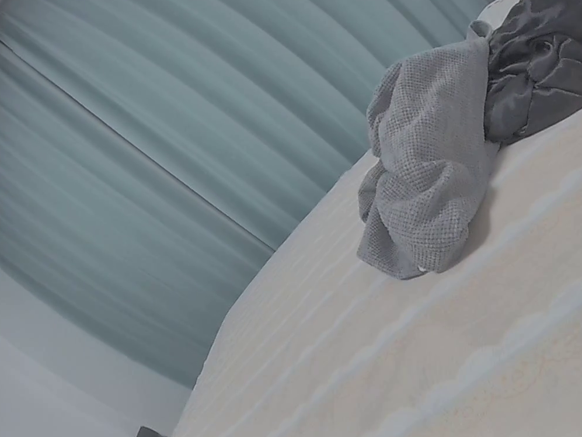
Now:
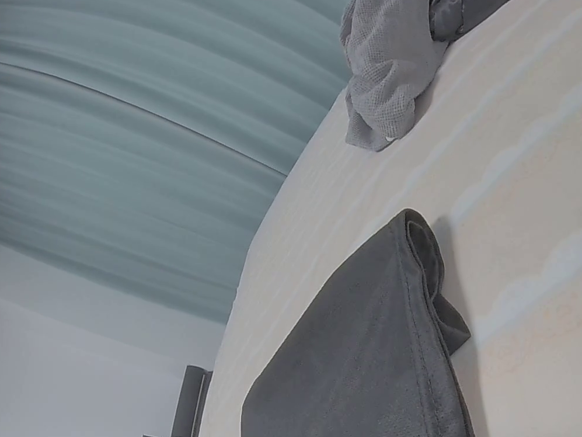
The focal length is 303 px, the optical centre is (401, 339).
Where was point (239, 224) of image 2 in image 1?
[219, 291]
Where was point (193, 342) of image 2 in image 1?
[152, 403]
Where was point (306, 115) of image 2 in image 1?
[305, 195]
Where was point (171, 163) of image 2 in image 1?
[160, 215]
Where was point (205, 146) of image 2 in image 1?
[197, 205]
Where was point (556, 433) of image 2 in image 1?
out of view
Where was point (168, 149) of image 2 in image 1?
[160, 200]
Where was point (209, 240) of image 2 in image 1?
[186, 302]
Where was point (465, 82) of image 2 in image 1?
[553, 215]
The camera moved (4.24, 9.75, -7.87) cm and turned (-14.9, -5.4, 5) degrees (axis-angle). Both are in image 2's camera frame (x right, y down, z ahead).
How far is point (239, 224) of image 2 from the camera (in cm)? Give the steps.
In image 1: (219, 291)
Lens distortion: too large to triangulate
Depth by eye ≈ 163.4 cm
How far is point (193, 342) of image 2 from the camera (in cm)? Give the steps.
In image 1: (152, 403)
Lens distortion: too large to triangulate
Depth by eye ≈ 222.3 cm
